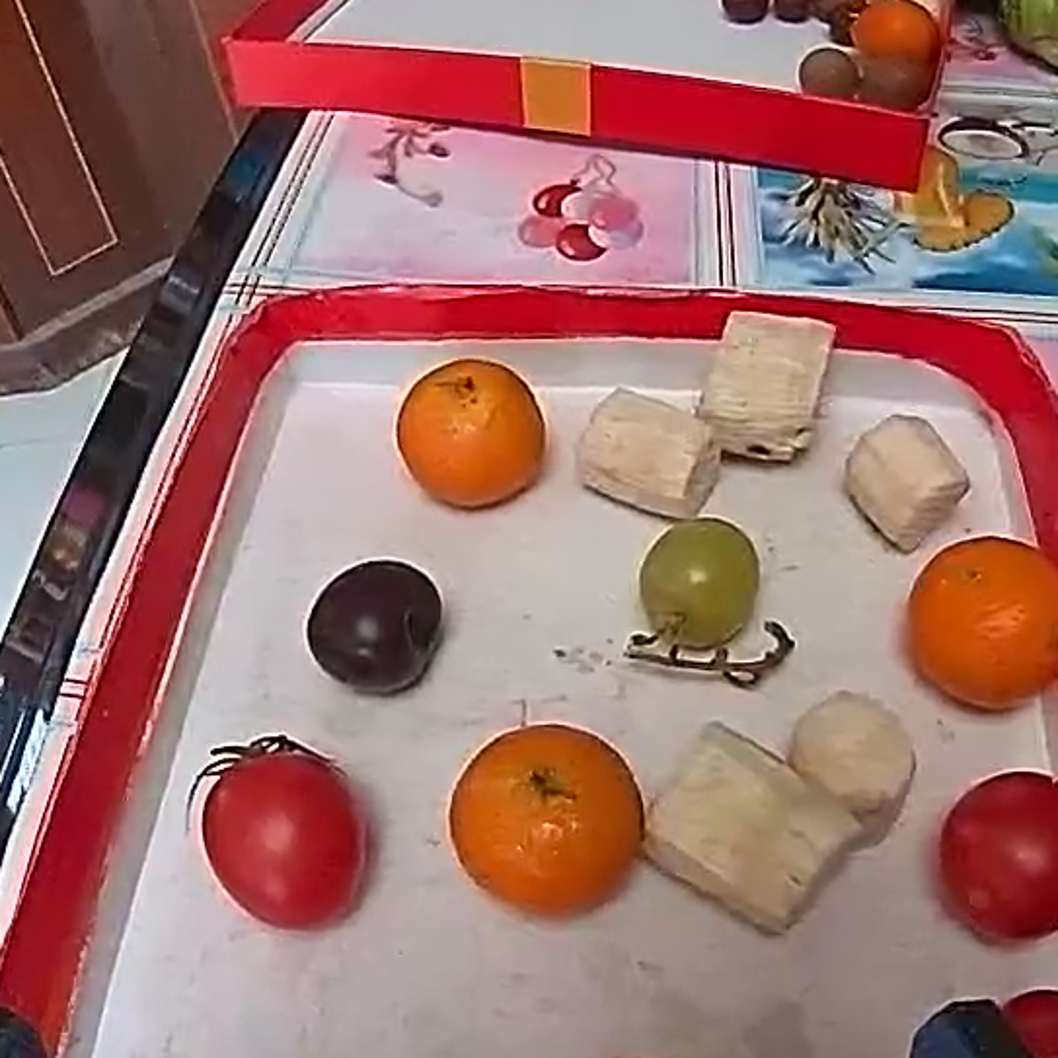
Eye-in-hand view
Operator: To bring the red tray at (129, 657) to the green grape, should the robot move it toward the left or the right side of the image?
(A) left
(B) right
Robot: B
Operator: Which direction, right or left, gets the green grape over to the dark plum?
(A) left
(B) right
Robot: A
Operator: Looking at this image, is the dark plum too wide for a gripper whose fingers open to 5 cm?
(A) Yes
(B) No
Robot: B
